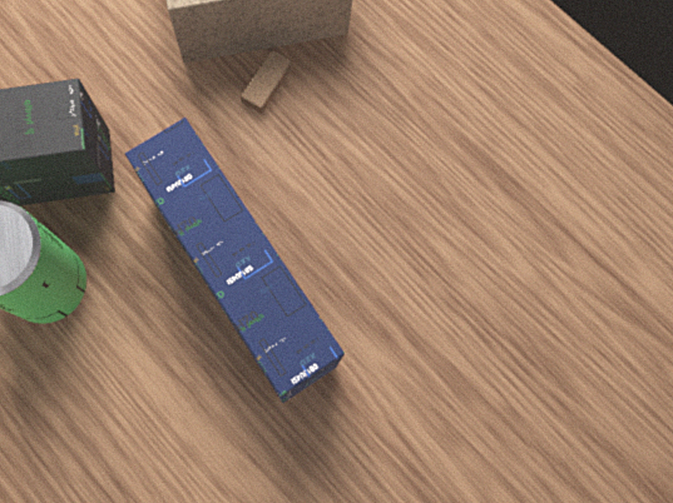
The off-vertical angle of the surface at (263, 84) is 90°.
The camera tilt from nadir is 14°.
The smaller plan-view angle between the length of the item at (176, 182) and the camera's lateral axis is 56°.
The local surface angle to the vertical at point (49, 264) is 0°.
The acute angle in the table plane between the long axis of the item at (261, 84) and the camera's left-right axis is 60°.
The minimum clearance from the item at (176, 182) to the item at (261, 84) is 7 cm.
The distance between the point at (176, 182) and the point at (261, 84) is 16 cm.
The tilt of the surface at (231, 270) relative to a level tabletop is 0°.
